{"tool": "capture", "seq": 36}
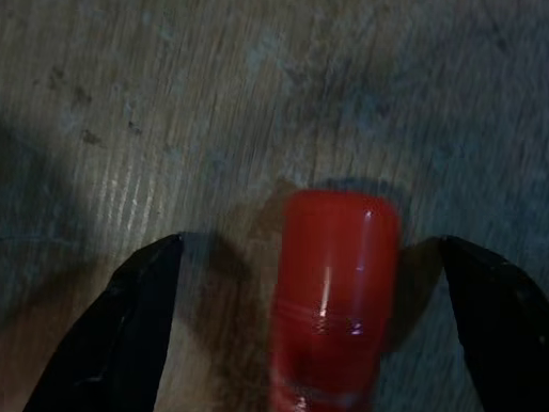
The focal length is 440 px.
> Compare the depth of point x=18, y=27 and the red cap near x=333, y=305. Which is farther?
Point x=18, y=27.
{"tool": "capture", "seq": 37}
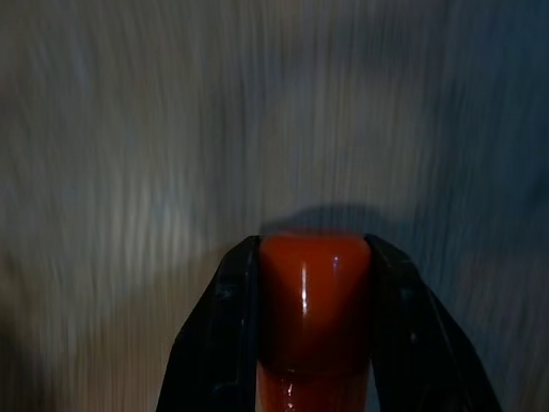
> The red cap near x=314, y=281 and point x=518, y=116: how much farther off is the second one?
1.0 inches.
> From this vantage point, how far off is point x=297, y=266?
3.6 inches.
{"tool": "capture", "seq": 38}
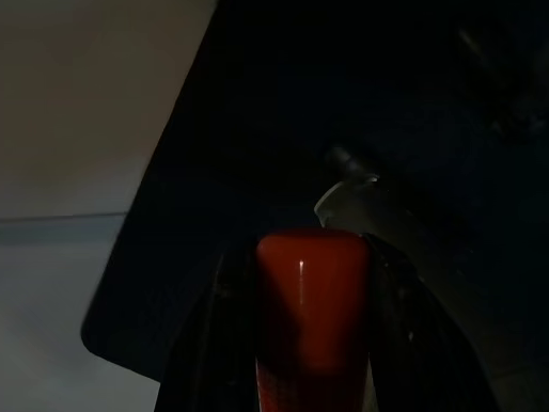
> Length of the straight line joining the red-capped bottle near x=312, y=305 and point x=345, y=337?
0.4 inches.
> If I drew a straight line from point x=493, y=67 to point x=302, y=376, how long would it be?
23.3 inches.
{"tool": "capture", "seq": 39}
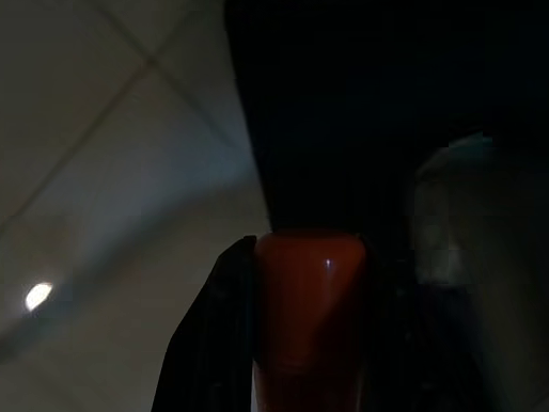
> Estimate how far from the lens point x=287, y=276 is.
3.5 inches.
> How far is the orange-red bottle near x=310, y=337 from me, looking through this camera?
3.5 inches.
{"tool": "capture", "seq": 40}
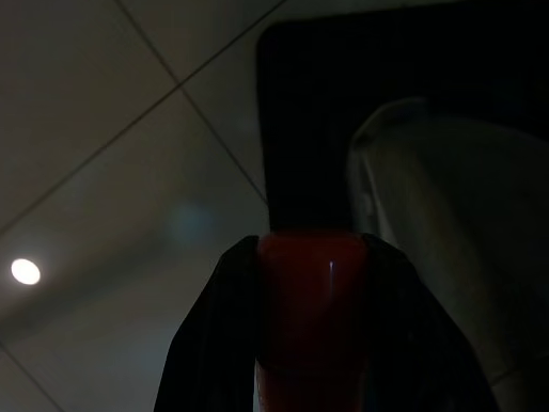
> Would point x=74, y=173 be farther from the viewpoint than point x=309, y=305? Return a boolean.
True
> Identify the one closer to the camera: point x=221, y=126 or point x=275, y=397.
Point x=275, y=397.
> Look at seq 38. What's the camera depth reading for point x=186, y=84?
24.9 inches.
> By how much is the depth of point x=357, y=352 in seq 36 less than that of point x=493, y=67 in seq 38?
18.6 inches.
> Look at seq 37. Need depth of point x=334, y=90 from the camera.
4.6 inches.
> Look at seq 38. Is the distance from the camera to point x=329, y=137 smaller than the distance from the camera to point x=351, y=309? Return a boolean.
False
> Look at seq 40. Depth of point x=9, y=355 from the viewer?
32.9 inches.
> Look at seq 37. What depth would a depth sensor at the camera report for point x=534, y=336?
4.8 inches.
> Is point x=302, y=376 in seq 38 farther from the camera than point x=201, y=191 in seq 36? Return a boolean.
False
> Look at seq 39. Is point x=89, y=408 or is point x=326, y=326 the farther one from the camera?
Point x=89, y=408.
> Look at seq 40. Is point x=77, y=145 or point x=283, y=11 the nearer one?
Point x=283, y=11.
